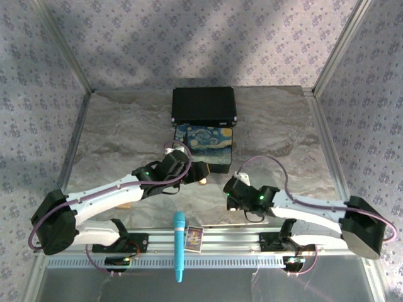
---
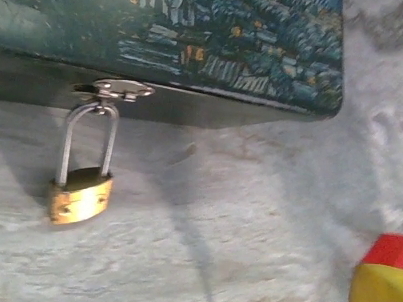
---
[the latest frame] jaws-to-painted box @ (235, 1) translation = 1 inch to the right, 2 inches up and 4 inches forward
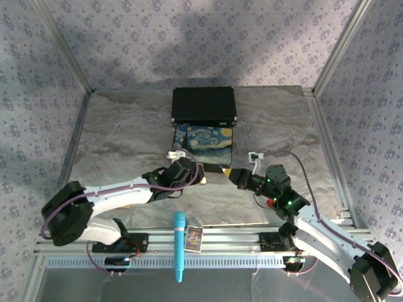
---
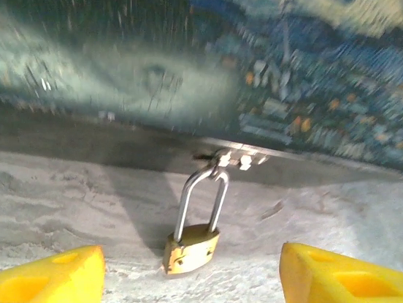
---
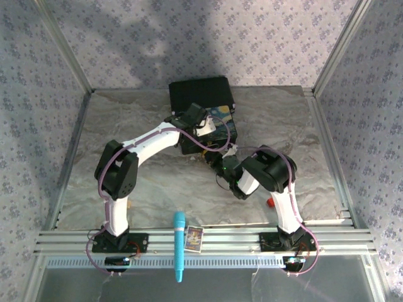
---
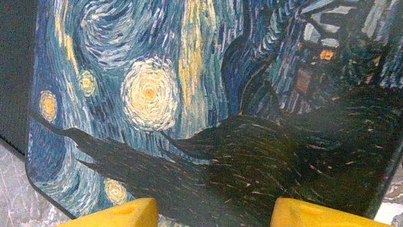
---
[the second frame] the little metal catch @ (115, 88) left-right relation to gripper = left
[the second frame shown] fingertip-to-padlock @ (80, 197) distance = 4 inches
